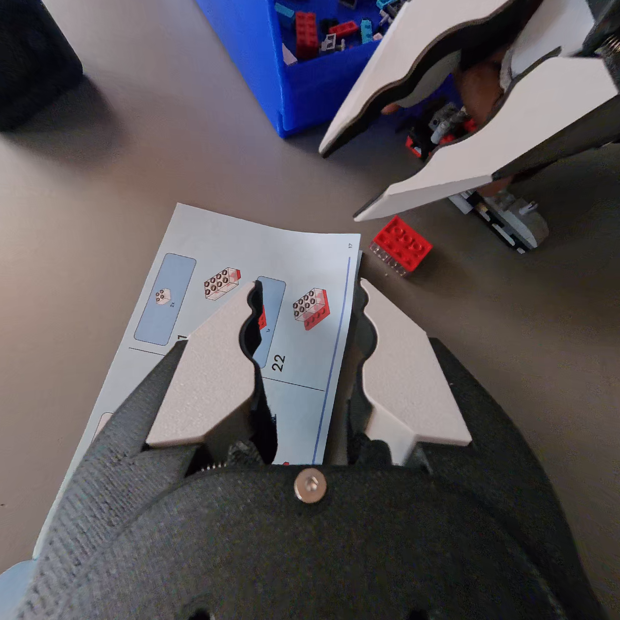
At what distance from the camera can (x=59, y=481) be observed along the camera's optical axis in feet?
0.426

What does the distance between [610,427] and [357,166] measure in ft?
0.804

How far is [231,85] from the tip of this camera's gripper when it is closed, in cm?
17.0

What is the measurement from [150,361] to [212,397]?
0.321ft

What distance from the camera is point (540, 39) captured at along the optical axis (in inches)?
4.31

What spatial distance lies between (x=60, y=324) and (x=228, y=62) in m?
0.221

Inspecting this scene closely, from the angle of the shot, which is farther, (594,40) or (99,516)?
(594,40)

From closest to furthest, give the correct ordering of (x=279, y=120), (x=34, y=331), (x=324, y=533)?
(x=324, y=533)
(x=34, y=331)
(x=279, y=120)

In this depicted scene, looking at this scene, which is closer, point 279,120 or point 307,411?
point 307,411

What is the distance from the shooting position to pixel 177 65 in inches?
7.68

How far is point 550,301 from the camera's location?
186 millimetres

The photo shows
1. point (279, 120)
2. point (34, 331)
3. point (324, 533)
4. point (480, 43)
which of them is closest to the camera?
point (324, 533)

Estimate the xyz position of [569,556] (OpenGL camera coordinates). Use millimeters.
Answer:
(45, -42, -45)

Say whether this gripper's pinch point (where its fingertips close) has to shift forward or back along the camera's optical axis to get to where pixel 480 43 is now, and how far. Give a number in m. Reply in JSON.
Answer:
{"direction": "back", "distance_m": 0.036}

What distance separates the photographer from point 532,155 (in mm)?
104

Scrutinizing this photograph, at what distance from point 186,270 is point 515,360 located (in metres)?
0.221

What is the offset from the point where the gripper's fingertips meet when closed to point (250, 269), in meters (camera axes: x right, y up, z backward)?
(-0.038, 0.010, -0.014)

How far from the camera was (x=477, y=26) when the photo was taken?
0.332 ft

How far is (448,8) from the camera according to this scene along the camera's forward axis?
0.101 metres

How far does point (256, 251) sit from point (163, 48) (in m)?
0.179

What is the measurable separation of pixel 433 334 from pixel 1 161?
29.5 centimetres

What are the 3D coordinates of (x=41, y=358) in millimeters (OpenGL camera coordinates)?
(-146, -26, -141)

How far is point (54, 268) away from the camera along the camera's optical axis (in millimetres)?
153

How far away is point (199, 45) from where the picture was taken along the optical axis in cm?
20.2

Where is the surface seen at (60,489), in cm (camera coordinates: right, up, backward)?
(-12.4, -8.9, -12.9)

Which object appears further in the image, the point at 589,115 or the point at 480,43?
the point at 480,43

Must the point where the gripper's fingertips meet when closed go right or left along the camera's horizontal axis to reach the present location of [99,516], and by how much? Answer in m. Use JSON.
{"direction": "left", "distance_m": 0.040}
